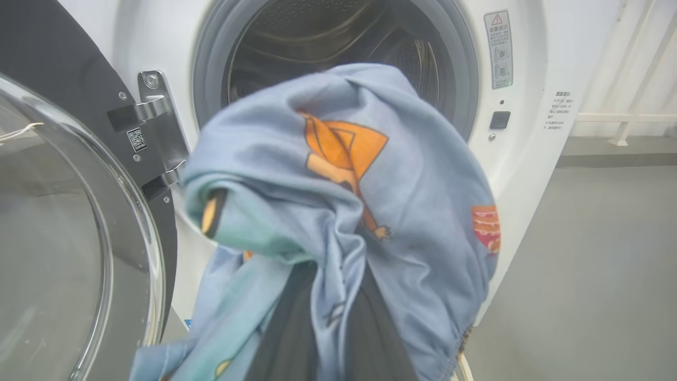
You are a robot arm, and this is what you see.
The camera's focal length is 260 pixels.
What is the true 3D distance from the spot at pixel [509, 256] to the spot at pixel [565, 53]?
About 12.2 in.
